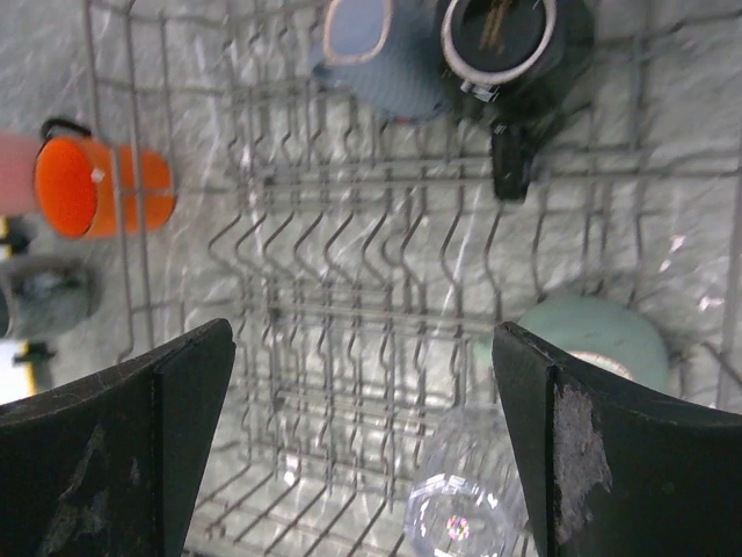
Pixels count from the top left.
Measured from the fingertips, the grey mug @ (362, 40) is seventeen centimetres away.
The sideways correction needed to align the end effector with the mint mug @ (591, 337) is twelve centimetres to the right.
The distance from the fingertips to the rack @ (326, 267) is twenty-five centimetres.
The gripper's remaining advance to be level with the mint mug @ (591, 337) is five centimetres.
